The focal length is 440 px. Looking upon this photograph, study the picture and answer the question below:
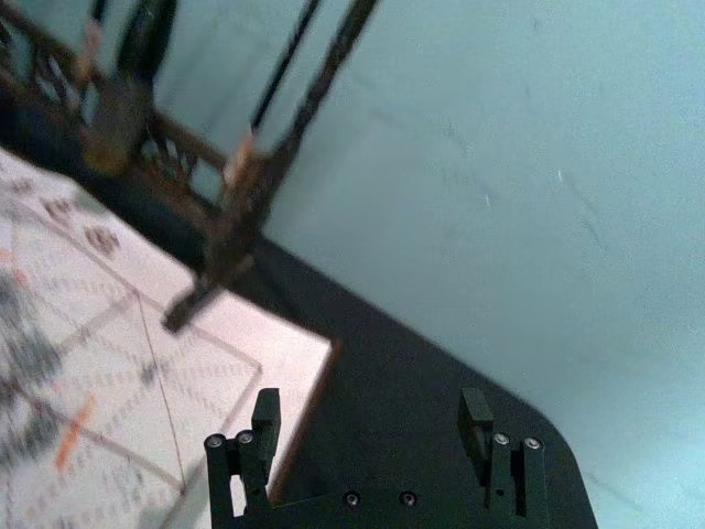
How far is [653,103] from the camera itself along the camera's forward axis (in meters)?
0.336

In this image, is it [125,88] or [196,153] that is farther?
[196,153]

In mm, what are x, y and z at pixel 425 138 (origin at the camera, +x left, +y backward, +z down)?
(-66, -378, -110)

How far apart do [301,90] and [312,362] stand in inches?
9.06

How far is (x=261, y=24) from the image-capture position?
1.209ft

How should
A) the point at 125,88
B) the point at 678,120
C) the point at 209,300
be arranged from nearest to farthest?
the point at 125,88
the point at 209,300
the point at 678,120

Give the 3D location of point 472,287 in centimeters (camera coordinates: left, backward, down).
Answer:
(-12.0, -42.6, 2.2)

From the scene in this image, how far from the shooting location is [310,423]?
11.34 inches

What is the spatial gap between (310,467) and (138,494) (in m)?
0.098

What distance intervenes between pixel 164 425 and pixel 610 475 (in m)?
0.497

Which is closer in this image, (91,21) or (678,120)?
(91,21)

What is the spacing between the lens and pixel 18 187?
30.6 cm

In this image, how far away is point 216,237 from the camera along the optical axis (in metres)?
0.292

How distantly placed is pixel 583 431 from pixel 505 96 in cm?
36.5

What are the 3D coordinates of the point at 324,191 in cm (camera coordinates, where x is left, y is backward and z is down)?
(2.4, -41.3, -7.0)

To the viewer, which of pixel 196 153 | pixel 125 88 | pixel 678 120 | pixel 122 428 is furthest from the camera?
pixel 678 120

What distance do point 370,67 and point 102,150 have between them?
0.713 feet

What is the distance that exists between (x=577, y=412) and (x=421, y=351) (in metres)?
0.192

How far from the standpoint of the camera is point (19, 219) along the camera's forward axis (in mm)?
282

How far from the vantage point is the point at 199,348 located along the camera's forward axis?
288 millimetres

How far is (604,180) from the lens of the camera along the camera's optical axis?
0.366m

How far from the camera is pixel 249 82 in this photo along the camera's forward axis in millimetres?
390

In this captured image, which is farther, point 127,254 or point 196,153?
point 127,254
